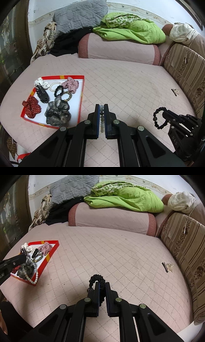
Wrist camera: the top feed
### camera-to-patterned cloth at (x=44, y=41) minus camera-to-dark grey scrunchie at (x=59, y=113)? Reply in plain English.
The patterned cloth at (x=44, y=41) sits 371 mm further back.

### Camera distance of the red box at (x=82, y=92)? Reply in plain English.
About 330 mm from the camera.

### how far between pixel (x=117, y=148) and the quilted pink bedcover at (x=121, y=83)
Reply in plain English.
I'd say 303 mm.

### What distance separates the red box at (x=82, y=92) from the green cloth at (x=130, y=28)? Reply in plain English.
About 650 mm apart.

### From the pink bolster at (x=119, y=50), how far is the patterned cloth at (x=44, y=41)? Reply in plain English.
It's about 775 mm.

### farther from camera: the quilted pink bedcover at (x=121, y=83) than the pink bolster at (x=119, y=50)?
no

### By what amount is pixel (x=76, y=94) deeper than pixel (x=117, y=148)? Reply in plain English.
Around 141 mm, I think.

